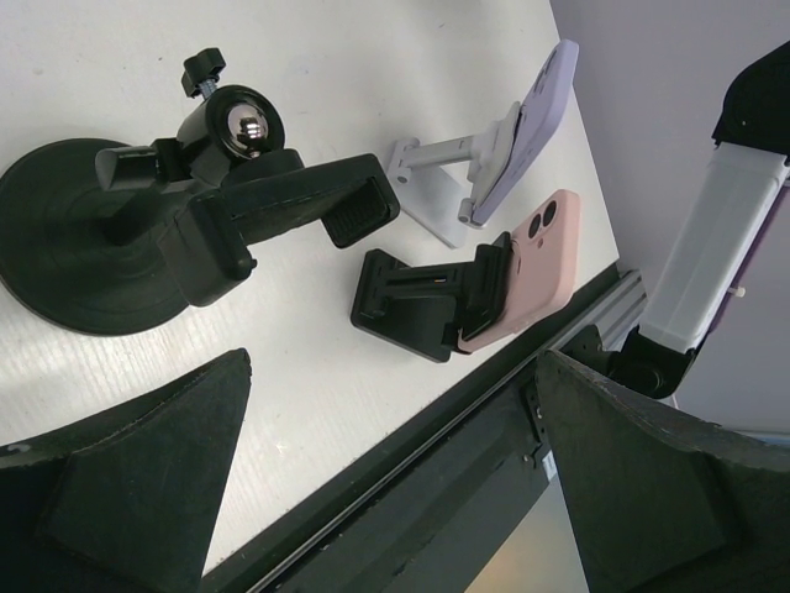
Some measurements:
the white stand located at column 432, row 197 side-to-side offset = 35 millimetres to the right
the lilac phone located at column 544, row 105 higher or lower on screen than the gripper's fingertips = Higher
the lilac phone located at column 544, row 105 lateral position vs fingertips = 94 millimetres to the right
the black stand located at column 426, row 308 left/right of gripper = Right
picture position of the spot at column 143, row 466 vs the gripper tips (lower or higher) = Lower
